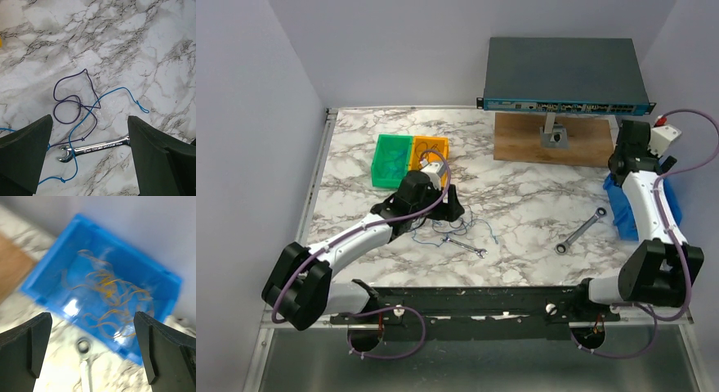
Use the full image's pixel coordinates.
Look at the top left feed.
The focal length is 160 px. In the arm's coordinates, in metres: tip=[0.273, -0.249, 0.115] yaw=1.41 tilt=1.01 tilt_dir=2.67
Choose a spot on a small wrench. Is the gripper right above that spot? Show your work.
Small wrench: at (97, 148)
Spot straight below the gripper: (64, 116)
Gap right in the picture ≈ 0.055 m
Gap up in the picture ≈ -0.052 m
Picture right, in the arm's axes = (cos(yaw), sin(yaw)) = (cos(1.41), sin(1.41)) = (0.160, 0.987)
Picture up, in the arm's axes = (-sin(yaw), cos(yaw)) = (-0.987, 0.160)
Move = gap right × picture right + gap up × picture up = 0.055 × (0.160, 0.987) + (-0.052) × (-0.987, 0.160) = (0.060, 0.046) m
Goal = tip + move = (0.273, -0.249) + (0.060, 0.046) = (0.333, -0.203) m
Length of the move = √(0.060² + 0.046²) = 0.076 m
Lined up (within 0.02 m)? 0.076 ≥ 0.02, so no
